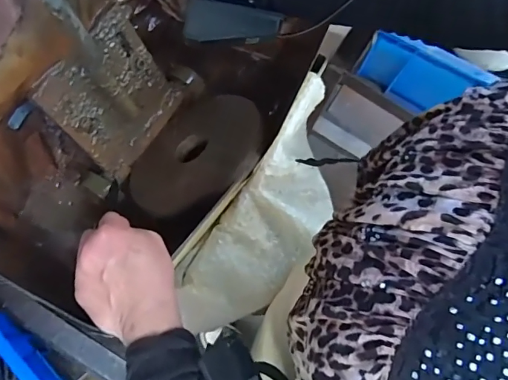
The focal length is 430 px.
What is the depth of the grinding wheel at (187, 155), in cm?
55.8
